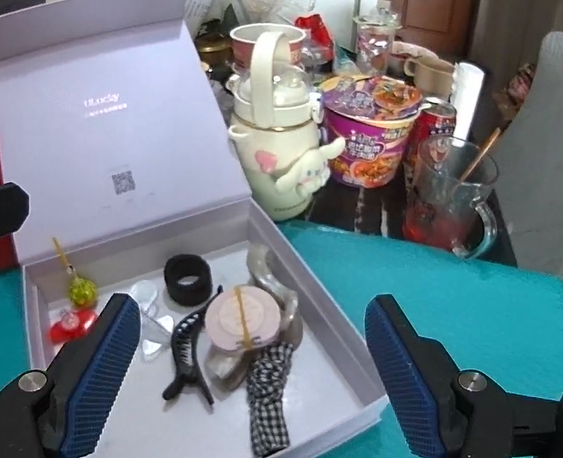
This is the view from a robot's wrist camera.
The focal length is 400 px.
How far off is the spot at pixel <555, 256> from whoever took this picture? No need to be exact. Estimated at 566 mm.
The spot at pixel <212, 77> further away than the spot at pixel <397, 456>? Yes.
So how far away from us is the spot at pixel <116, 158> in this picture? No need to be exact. The depth is 336 mm.
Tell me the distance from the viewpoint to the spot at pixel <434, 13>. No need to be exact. That's 3207 mm.
